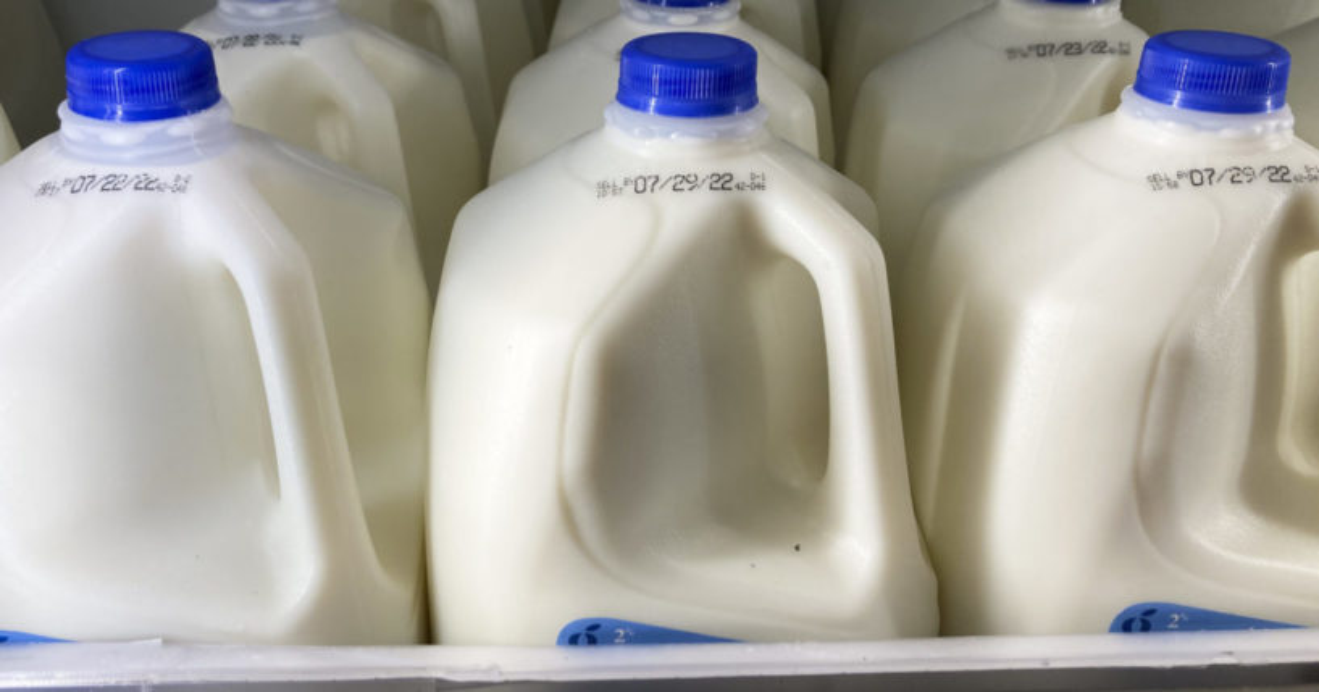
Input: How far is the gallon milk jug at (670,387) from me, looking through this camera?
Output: 58.6 cm.
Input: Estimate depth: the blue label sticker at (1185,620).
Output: 60.4 cm.
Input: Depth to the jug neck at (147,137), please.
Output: 57.3 cm.
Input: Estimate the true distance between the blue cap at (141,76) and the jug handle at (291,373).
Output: 9.1 cm.
